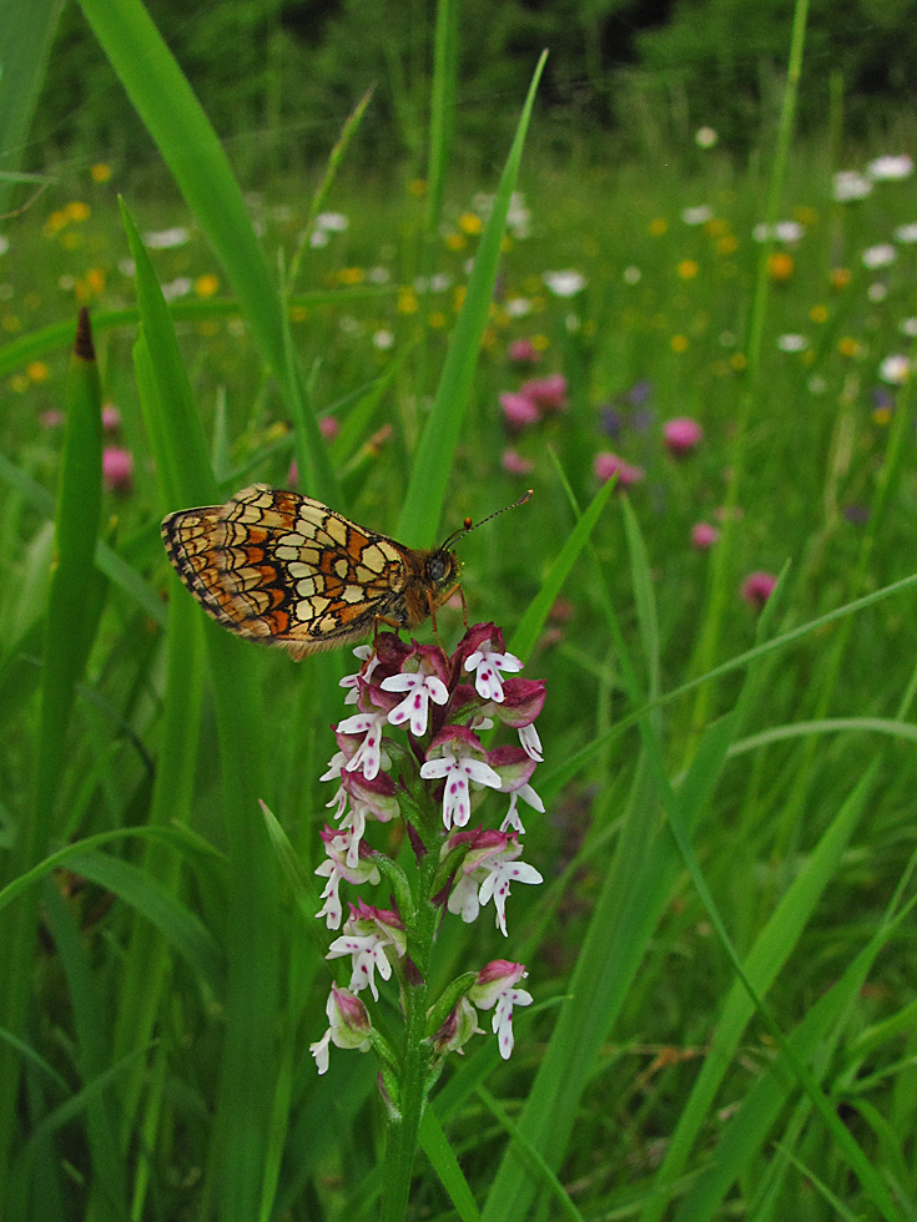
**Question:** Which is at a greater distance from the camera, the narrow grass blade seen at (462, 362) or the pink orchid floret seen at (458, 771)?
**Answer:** The narrow grass blade lies farther out.

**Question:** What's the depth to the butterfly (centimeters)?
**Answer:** Somewhere near 14.9 cm.

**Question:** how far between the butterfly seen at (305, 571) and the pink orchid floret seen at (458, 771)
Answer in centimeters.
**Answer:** Best guess: 3.5 cm.

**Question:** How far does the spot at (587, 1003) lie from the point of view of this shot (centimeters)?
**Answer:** Estimated at 14.5 cm.

